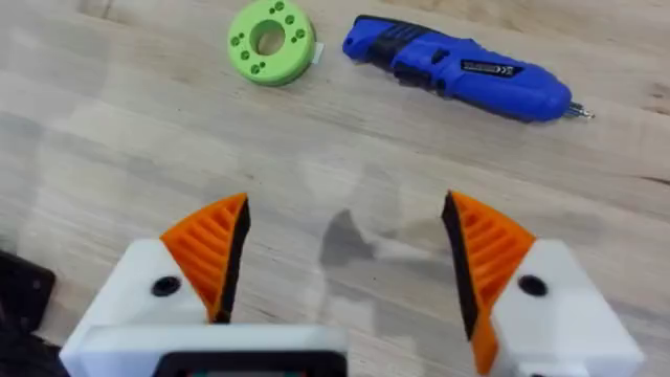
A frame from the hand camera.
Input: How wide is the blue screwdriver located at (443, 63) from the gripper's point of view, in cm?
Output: 5 cm
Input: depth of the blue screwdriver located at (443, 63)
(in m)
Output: 0.34 m
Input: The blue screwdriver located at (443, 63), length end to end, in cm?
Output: 23 cm
